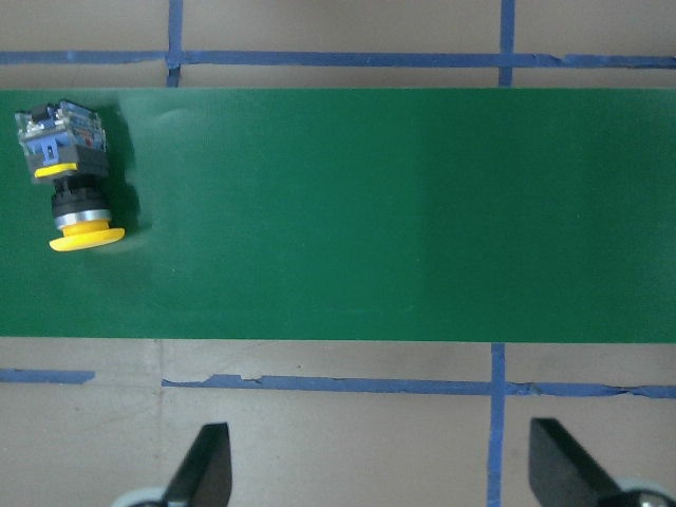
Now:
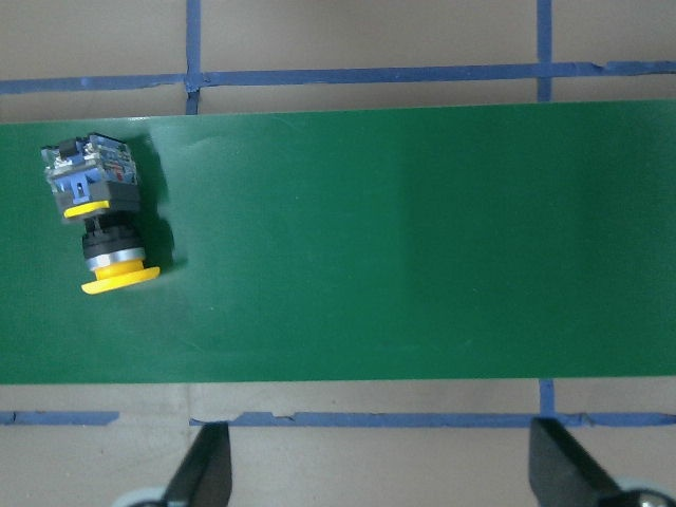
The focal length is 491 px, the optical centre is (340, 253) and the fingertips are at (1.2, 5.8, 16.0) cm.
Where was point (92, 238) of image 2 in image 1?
[60, 198]
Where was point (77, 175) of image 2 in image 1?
[47, 139]
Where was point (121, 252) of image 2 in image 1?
[88, 212]
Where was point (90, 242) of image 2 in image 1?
[58, 201]
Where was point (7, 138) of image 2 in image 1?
out of view
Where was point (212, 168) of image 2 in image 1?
[178, 138]
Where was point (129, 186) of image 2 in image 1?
[98, 152]
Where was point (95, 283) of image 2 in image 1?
[62, 240]
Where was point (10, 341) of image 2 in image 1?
out of view
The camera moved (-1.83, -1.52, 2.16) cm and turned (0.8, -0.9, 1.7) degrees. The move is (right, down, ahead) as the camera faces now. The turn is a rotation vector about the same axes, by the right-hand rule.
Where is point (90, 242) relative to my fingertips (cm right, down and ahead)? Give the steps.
Match in image 1: (58, 201)
Lens distortion: small
With the camera's turn undone = (58, 201) rotated by (-0.8, 0.9, -1.7) degrees = (67, 217)
Shift in y = 217 − 242 = -25 px
Pixels from centre = 217 − 253 = -36 px
Depth = (focal length × move down − pixels from centre × move ahead) ÷ shift = (491 × (-1.52) − (-36) × 2.16) ÷ (-25) = (-746.32 − (-77.76)) ÷ (-25) = -668.56 ÷ (-25) = 26.7 cm
Right of the camera = (x − centre x) × depth ÷ focal length = (90 − 340) × 26.7 ÷ 491 = -13.6 cm
Down from the camera = (y − centre y) × depth ÷ focal length = (242 − 253) × 26.7 ÷ 491 = -0.6 cm
Offset = (right, down, depth) − fingertips = (-13.6, -0.6, 26.7) − (1.2, 5.8, 16.0) = (-14.8, -6.4, 10.7) cm
Would the fingertips close on that exact spot? no
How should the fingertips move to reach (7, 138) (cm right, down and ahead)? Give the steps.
Match in image 1: out of view, so can't triangulate
Depth by eye ≈ 28.0 cm
Right of the camera = (x − centre x) × depth ÷ focal length = (7 − 340) × 28.0 ÷ 491 = -19.0 cm
Down from the camera = (y − centre y) × depth ÷ focal length = (138 − 253) × 28.0 ÷ 491 = -6.6 cm
Offset = (right, down, depth) − fingertips = (-19.0, -6.6, 28.0) − (1.2, 5.8, 16.0) = (-20.2, -12.4, 12.0) cm
Would the fingertips close on that exact spot? no
